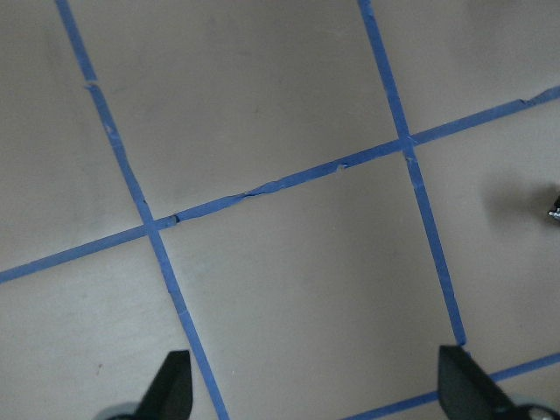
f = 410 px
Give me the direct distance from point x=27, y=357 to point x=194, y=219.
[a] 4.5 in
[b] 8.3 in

[b]

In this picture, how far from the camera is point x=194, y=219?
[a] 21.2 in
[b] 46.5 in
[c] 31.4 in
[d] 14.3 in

[d]

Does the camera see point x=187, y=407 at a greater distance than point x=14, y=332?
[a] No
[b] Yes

[a]

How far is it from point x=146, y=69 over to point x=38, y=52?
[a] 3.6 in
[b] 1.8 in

[a]

